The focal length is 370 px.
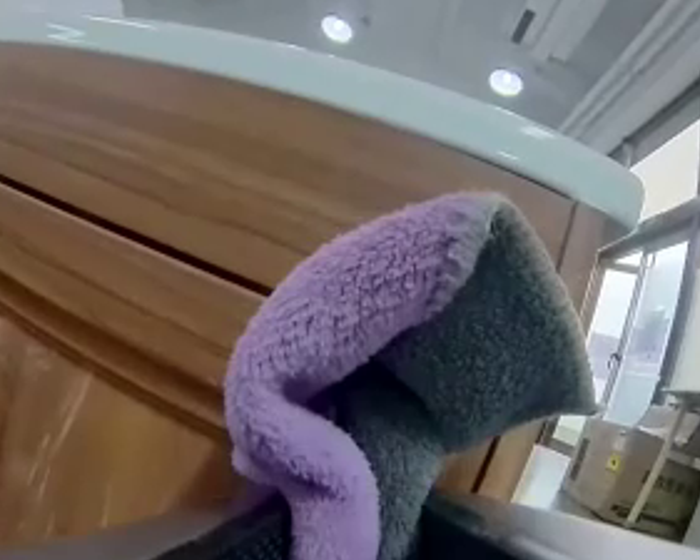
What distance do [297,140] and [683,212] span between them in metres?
4.165

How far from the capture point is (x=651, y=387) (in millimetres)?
2548

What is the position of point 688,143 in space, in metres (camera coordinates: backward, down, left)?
(-2.997, -1.498, -3.530)

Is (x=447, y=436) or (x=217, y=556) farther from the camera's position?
(x=447, y=436)

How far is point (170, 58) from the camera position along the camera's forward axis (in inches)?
5.55

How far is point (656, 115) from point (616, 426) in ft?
14.437

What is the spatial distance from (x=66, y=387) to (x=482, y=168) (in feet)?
0.571

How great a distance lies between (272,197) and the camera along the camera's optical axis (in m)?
0.125

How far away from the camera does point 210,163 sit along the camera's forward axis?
12.9cm

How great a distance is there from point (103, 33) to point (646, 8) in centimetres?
519.0

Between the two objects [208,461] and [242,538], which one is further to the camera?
[208,461]

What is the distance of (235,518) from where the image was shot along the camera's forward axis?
7.4 cm

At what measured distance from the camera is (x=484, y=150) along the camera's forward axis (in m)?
0.125

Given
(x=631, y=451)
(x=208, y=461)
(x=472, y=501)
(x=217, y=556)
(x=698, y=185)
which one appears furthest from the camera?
(x=698, y=185)

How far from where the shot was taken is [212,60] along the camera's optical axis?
139 millimetres

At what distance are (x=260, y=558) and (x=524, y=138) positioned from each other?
0.505 feet

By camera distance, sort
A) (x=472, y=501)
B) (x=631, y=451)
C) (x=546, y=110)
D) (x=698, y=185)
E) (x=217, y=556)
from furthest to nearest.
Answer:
1. (x=546, y=110)
2. (x=698, y=185)
3. (x=631, y=451)
4. (x=472, y=501)
5. (x=217, y=556)

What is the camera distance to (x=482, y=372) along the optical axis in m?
0.090

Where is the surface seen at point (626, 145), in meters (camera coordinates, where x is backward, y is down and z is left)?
(-4.340, -1.921, -3.807)

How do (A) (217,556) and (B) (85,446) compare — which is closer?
(A) (217,556)

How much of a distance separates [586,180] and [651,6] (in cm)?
510.0

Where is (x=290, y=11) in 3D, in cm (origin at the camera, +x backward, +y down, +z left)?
(-513.7, -416.6, 95.0)

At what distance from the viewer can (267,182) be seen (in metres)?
0.126
